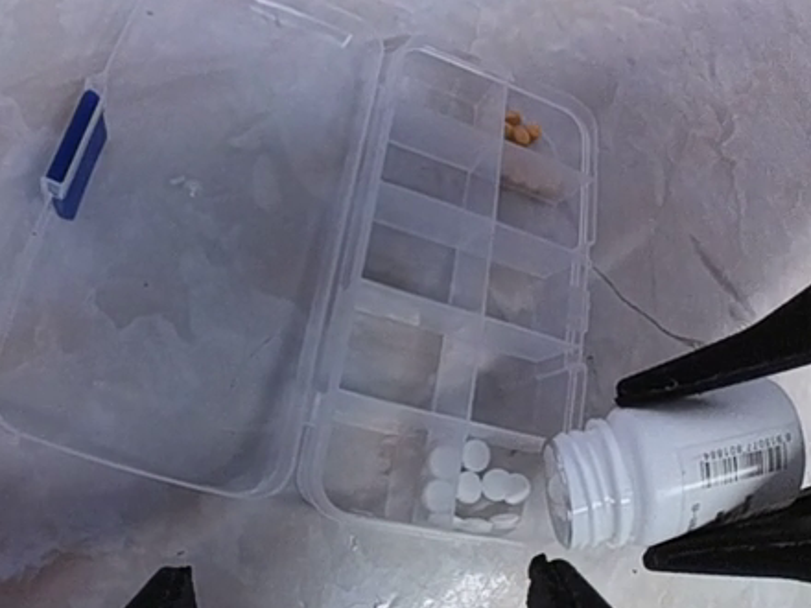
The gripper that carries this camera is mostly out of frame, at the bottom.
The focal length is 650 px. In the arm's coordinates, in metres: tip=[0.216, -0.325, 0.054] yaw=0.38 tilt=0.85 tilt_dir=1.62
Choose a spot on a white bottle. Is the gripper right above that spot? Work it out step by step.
White bottle: at (642, 476)
Going straight down, the gripper lands at: (290, 564)
Gap right in the image ~ 0.059 m
Gap up in the image ~ 0.016 m
Image right, in the arm's axes = (cos(yaw), sin(yaw)) = (cos(0.38), sin(0.38)) = (0.929, 0.371)
Image up, in the arm's axes = (-sin(yaw), cos(yaw)) = (-0.371, 0.929)
Move = gap right * image right + gap up * image up = 0.059 * (0.929, 0.371) + 0.016 * (-0.371, 0.929) = (0.049, 0.037) m
New position = tip + move = (0.216, -0.325) + (0.049, 0.037) = (0.265, -0.288) m
Distance to move = sqrt(0.049**2 + 0.037**2) = 0.061 m
Lined up (within 0.02 m)? 0.061 >= 0.02, so no
